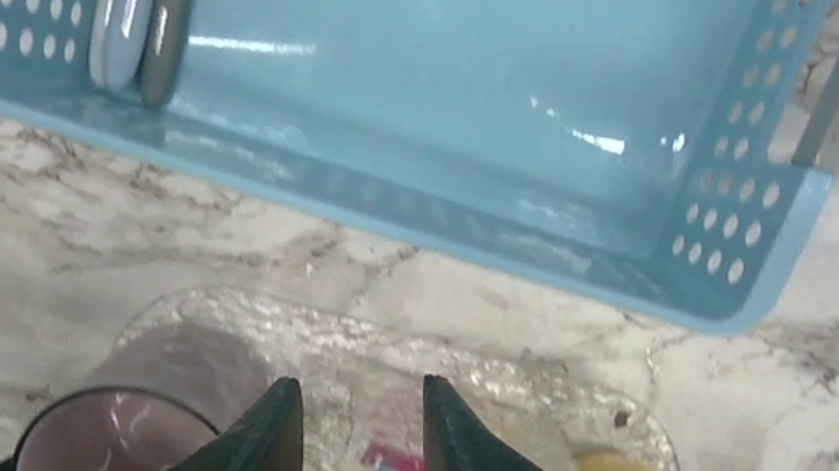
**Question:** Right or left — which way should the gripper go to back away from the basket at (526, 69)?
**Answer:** Left.

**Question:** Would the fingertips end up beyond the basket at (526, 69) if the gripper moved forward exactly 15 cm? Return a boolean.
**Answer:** False

